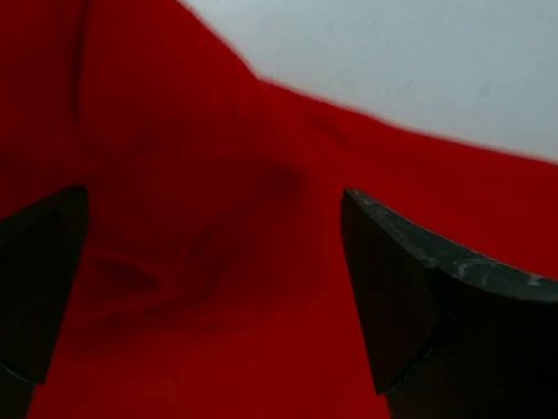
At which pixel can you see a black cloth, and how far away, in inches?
I don't see the black cloth anywhere in the frame.
At which pixel can you see the fabric, and how far away, in inches?
(155, 201), 6.8 inches
